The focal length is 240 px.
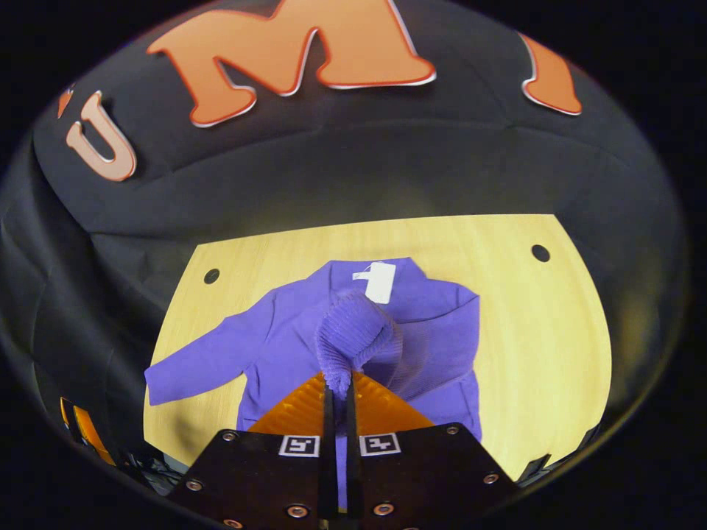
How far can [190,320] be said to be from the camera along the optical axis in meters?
0.48

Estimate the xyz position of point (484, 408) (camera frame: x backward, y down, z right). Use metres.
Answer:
(-0.285, 0.273, 0.235)

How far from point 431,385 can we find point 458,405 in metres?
0.07

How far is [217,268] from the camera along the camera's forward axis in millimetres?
582

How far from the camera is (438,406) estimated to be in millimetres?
297

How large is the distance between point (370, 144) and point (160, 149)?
1.300 ft

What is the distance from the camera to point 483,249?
489 mm

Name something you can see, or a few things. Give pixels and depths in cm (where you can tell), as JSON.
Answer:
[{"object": "purple garment", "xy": [424, 331], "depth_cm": 39.0}, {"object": "small white tag", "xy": [380, 282], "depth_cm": 46.8}, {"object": "light wooden table", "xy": [550, 344]}]

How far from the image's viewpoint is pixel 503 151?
329 mm

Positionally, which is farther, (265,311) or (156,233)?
(156,233)

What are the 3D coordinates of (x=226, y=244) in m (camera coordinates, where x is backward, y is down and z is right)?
(-0.640, -0.075, -0.382)

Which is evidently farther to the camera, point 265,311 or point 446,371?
point 265,311

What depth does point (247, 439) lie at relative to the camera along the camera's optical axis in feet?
0.18

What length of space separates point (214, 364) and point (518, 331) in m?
0.61

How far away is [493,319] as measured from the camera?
386 millimetres

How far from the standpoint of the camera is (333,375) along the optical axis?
123 mm

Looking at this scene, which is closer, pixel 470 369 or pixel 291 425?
pixel 291 425

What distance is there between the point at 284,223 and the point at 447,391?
55.1 centimetres
